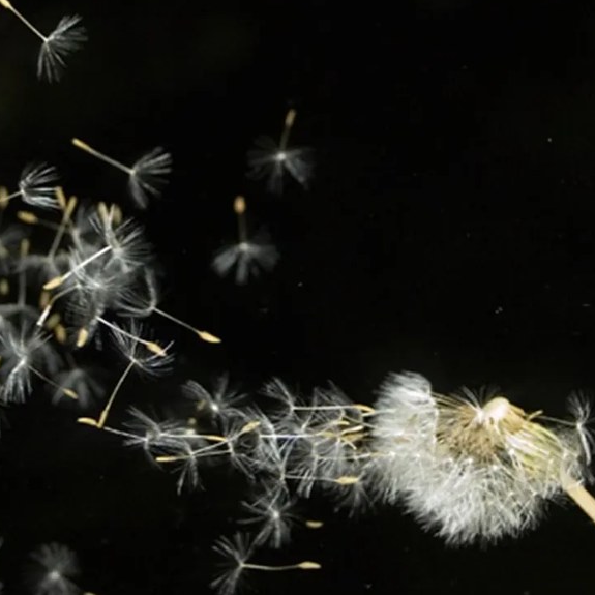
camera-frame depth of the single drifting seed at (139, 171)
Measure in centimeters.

18.1

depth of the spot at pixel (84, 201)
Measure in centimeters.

18.1

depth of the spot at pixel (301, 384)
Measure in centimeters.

18.1

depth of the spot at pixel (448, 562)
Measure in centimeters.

18.3

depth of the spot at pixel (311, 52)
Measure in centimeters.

18.1

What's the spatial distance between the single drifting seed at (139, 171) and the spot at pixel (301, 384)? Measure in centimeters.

3.8

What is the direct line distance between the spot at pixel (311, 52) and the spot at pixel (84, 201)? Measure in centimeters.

3.9

